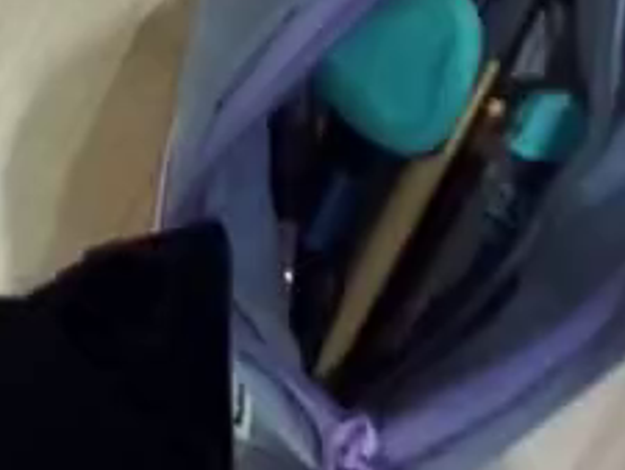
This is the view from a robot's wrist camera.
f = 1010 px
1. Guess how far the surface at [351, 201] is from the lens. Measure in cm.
26.2 centimetres.
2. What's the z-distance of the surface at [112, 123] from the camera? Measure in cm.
28.1 centimetres.
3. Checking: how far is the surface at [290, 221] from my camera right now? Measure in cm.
25.7 centimetres.
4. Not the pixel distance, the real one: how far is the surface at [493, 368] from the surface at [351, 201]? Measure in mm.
69 millimetres.
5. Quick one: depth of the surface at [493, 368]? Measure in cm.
20.9 centimetres.
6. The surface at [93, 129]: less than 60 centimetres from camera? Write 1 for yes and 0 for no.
1
